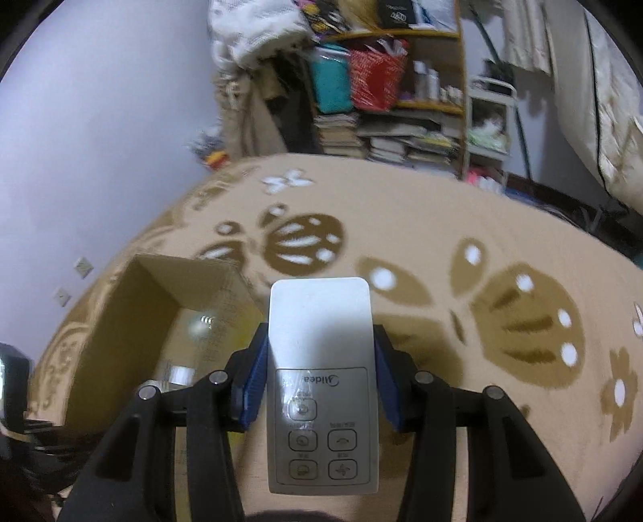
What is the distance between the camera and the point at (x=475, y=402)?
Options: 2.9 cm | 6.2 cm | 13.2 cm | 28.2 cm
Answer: 6.2 cm
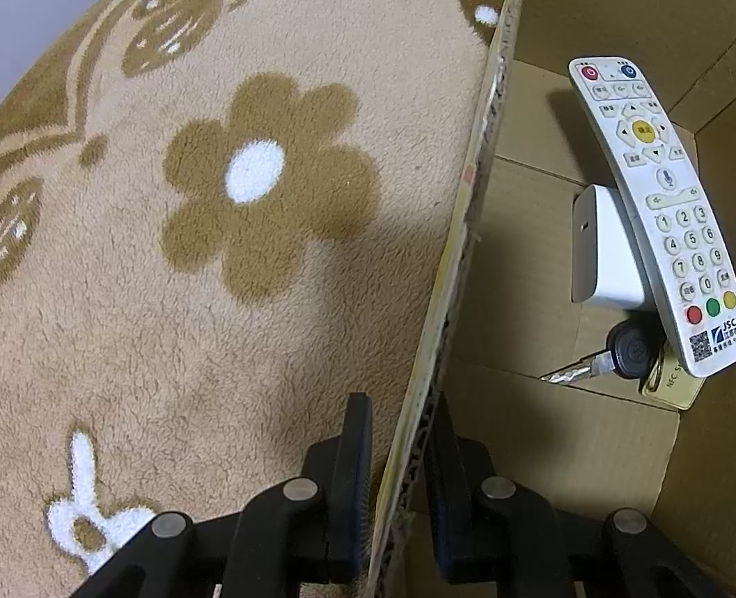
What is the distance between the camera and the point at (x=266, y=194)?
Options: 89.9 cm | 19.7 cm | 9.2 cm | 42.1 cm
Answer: 19.7 cm
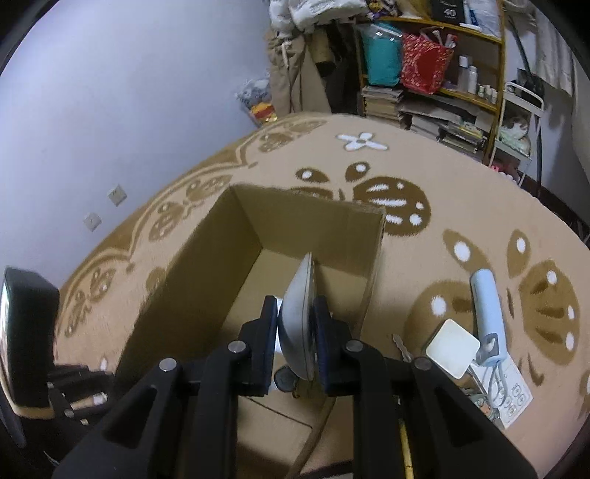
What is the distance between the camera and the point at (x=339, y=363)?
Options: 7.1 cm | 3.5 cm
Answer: 7.1 cm
